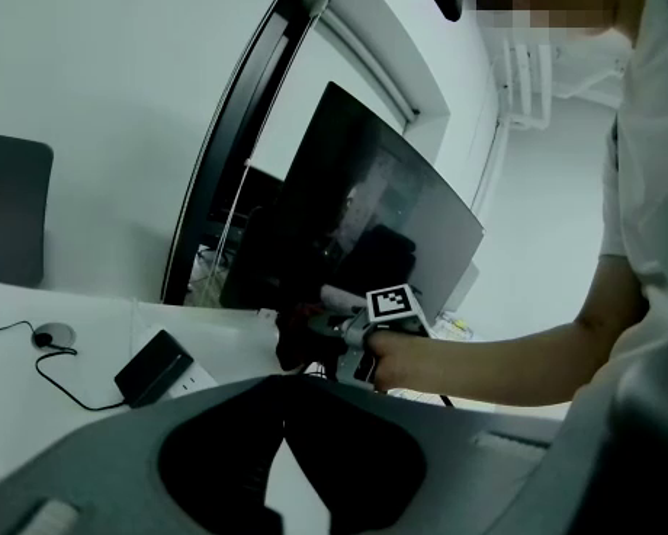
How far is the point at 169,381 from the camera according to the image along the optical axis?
0.617ft

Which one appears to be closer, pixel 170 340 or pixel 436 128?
pixel 170 340

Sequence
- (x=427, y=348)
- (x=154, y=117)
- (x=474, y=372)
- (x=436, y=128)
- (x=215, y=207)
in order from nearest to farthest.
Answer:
(x=474, y=372) → (x=427, y=348) → (x=154, y=117) → (x=215, y=207) → (x=436, y=128)

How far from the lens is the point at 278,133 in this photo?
61.6cm

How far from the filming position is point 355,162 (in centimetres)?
33.0

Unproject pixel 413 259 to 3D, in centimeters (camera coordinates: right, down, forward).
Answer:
(18.0, -1.8, 50.3)

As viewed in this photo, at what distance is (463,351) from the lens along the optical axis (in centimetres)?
24.6

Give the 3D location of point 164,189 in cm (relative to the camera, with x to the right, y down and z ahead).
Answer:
(-40.8, -19.9, 42.1)

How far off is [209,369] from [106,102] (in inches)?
23.72

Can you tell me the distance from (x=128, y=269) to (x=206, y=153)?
15.57 inches

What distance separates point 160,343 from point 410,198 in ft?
1.543

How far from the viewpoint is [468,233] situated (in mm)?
593

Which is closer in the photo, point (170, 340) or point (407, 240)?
point (170, 340)

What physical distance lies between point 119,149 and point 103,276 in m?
0.334

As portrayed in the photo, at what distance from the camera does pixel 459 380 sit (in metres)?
0.229

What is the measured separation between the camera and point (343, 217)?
362mm

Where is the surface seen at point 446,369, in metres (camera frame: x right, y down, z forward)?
(0.134, 0.116, 0.238)

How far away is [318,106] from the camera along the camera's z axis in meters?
0.269

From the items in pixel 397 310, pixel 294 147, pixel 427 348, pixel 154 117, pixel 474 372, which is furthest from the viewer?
pixel 294 147

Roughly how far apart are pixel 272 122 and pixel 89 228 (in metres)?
0.596

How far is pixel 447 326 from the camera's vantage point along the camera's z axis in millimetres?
1228

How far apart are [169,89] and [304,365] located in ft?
2.274

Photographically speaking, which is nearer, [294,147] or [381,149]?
[381,149]
